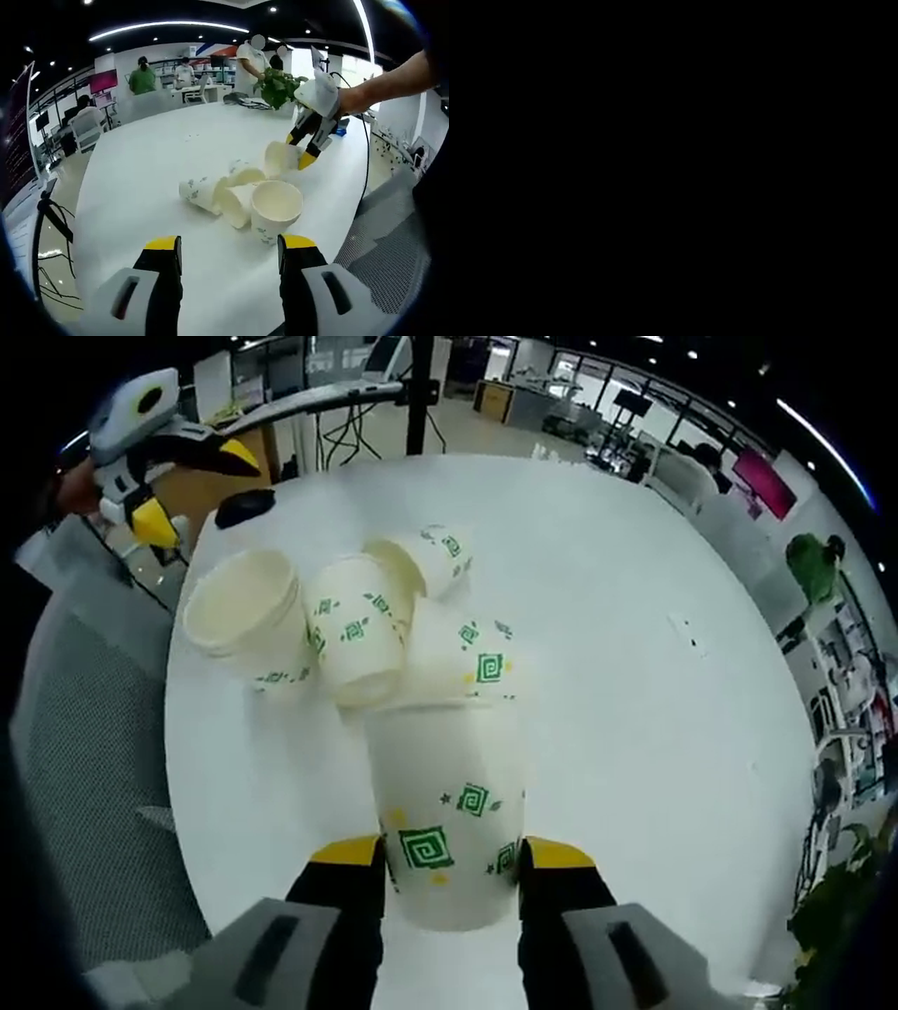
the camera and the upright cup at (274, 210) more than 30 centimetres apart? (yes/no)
no
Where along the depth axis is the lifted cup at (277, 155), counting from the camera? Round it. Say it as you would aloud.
thirty centimetres
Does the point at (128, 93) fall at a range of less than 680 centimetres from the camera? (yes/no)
yes
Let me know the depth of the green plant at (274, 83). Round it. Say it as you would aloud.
seventy centimetres
